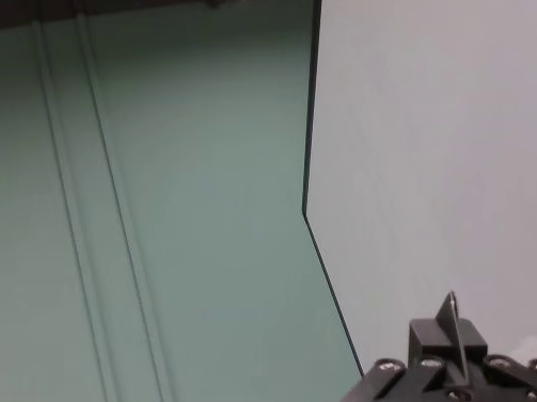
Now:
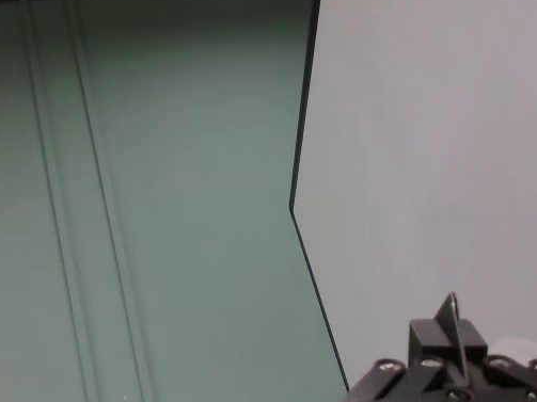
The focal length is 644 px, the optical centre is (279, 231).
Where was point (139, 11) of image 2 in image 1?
[149, 27]
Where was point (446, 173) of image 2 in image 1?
[452, 154]
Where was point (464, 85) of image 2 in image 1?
[465, 62]
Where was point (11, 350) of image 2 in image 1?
[32, 366]
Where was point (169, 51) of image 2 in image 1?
[179, 66]
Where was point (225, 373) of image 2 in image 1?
[246, 383]
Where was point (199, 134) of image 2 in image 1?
[211, 146]
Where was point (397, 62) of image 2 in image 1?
[398, 47]
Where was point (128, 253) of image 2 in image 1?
[145, 266]
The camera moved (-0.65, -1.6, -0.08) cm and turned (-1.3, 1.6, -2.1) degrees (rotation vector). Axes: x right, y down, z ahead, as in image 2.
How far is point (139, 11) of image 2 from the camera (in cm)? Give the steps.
Same point in image 1: (149, 27)
Lens distortion: small
Corrected for the turn = (149, 27) rotated by (1.3, -1.6, 2.1) degrees = (137, 5)
Parallax in y = 5 - 11 = -6 px, too small to triangulate
Depth by eye ≈ 183.3 cm
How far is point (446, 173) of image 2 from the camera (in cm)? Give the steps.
Same point in image 1: (452, 154)
Lens distortion: small
Corrected for the turn = (452, 154) rotated by (1.3, -1.6, 2.1) degrees = (436, 146)
Parallax in y = 146 - 173 = -27 px
Pixels from centre = 146 - 231 = -85 px
Depth = (focal length * move down - pixels from centre * move ahead) / parallax = (644 * (-1.6) - (-85) * (-0.08)) / (-27) = (-1030.4 - 6.8) / (-27) = -1037.2 / (-27) = 38.4 cm
